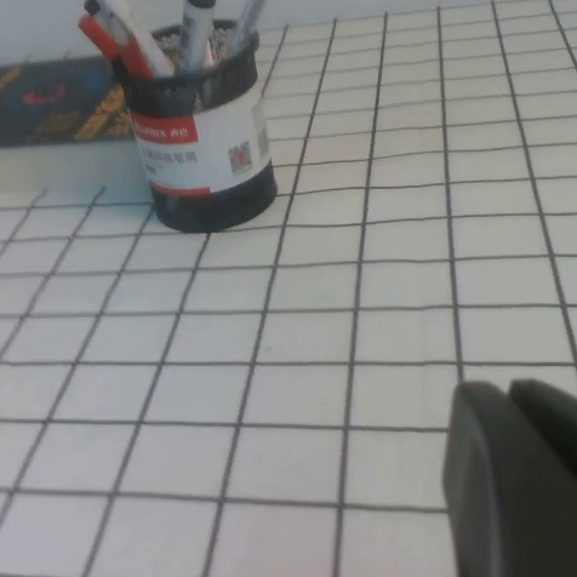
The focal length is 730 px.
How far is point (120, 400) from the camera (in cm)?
35.8
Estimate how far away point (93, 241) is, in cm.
48.1
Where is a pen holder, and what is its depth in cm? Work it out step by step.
Pixel: (199, 121)
Endpoints: (138, 147), (262, 113)
Size in pixels = √((262 - 138)² + (147 - 113)²) = 129 px
True size ≈ 7.7 cm
Depth = focal length × true size / size in pixels = 730 × 7.7 / 129 = 43.6 cm
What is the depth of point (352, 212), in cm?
44.8
